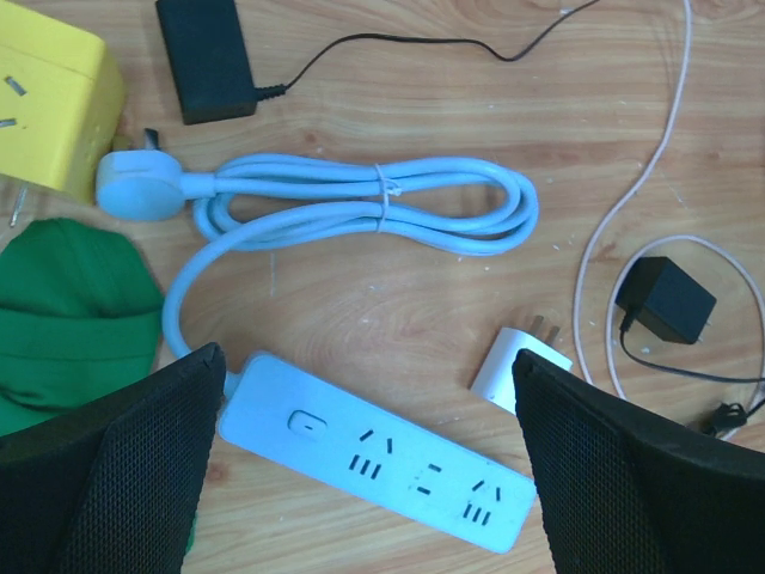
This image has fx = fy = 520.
- Were the wrist camera rolled upside down about its lens axis, would the plug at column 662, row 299 show up to the right or left of the yellow cube adapter?
Options: left | right
- left
- Nudge the plug a little leftward in the picture: are the yellow cube adapter and the plug then further apart or closer together?
Options: further apart | closer together
- closer together
- With two side-by-side cameras at this spot, which would have the smaller pixel offset between views: the yellow cube adapter or the plug?
Options: the yellow cube adapter | the plug
- the plug
